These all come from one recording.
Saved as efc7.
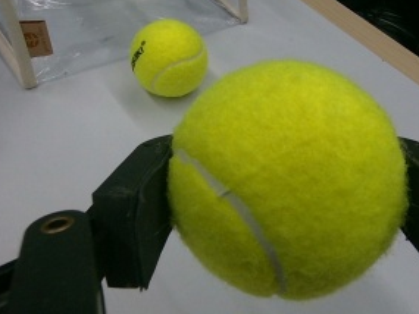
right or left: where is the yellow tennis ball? right
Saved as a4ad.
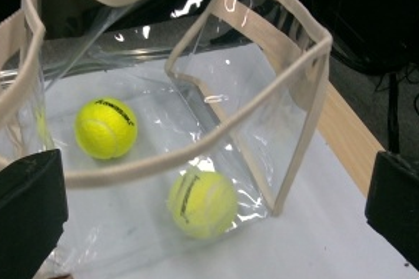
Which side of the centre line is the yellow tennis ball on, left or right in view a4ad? left
